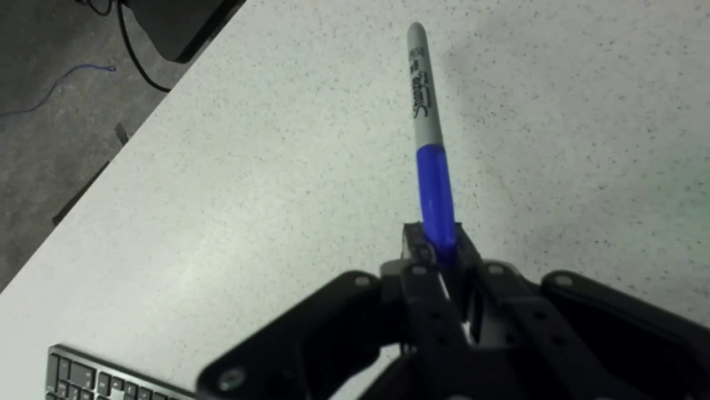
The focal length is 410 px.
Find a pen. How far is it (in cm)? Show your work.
Pixel: (432, 170)
Endpoints: (416, 145), (443, 141)
Apparent size = sqrt((443 - 416)**2 + (145 - 141)**2) = 27 px
Physical size ~ 1.1 cm
Distance = focal length * physical size / apparent size = 410 * 1.1 / 27 = 16.7 cm
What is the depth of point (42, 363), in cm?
45.9
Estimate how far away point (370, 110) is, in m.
0.269
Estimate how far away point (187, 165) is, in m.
0.340
